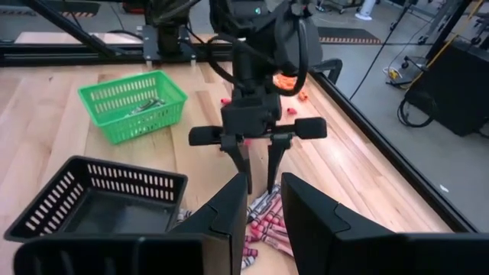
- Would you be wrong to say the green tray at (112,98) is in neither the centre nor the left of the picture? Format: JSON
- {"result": "yes"}
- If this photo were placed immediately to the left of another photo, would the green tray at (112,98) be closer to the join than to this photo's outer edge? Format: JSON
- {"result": "no"}
